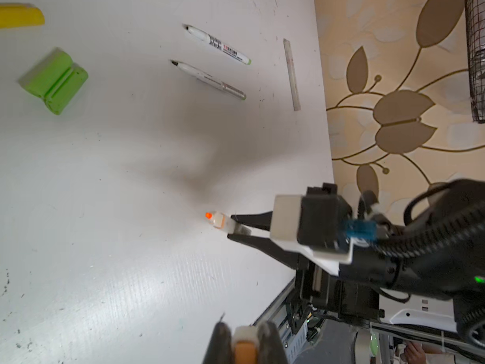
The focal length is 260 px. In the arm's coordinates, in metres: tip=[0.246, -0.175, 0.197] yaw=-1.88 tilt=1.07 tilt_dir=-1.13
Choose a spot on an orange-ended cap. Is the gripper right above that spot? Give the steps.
Orange-ended cap: pixel (245, 350)
Spot straight below the gripper: (47, 286)
Offset right in the picture: about -0.011 m, after correcting for the viewing angle (in raw pixels, the point is right of the landing spot)
Offset up in the picture: about 0.003 m
Picture right, in the arm's axes = (cos(yaw), sin(yaw)) = (cos(-1.88), sin(-1.88)) = (-0.304, -0.953)
Picture up, in the arm's axes = (-sin(yaw), cos(yaw)) = (0.953, -0.304)
Move = offset right * picture right + offset up * picture up = -0.011 * (-0.304, -0.953) + 0.003 * (0.953, -0.304) = (0.006, 0.010) m
New position = tip + move = (0.246, -0.175) + (0.006, 0.010) = (0.252, -0.165) m
Length of the move = sqrt(0.006^2 + 0.010^2) = 0.012 m
Lined up (within 0.02 m)? 0.012 < 0.02, so yes
